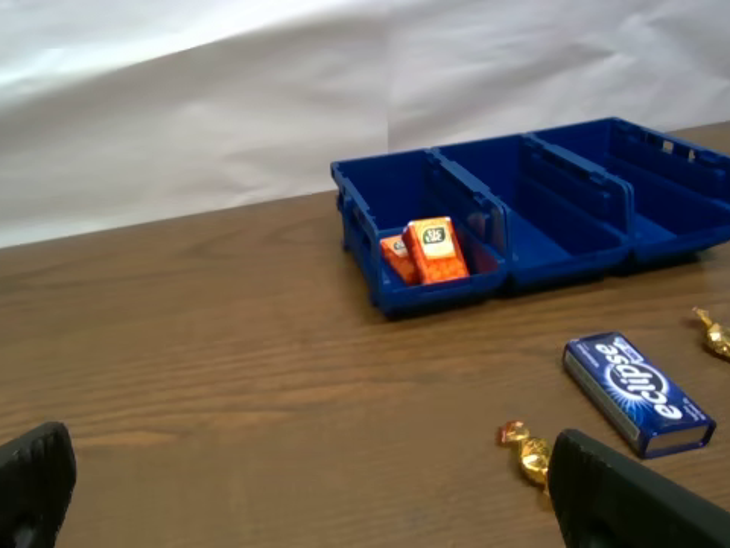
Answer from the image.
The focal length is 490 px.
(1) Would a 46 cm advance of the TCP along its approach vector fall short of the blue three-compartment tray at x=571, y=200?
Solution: no
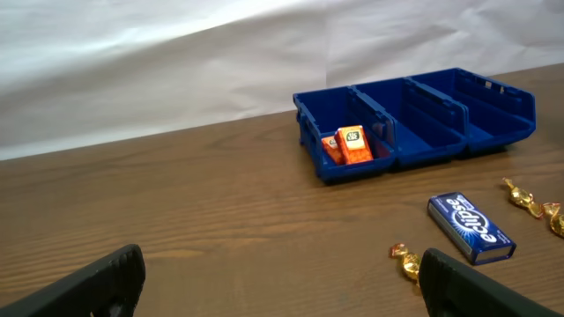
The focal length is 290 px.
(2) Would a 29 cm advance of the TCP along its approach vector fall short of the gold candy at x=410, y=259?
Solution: no
